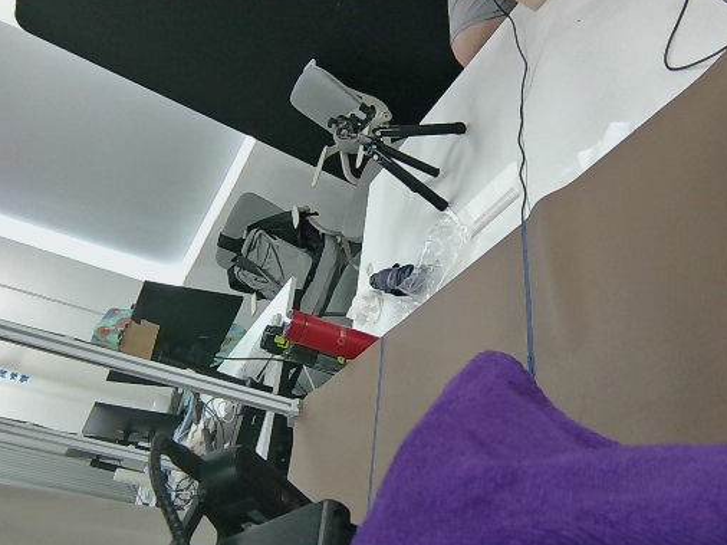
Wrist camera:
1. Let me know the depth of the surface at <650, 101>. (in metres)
0.895 metres.
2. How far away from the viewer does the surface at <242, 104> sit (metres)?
3.091 metres.
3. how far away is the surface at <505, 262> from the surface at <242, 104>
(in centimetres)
243.5 centimetres.
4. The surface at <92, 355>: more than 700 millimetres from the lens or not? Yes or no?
Yes.
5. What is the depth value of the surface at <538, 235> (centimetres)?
84.8 centimetres.
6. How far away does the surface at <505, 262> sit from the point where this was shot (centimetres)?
90.2 centimetres.
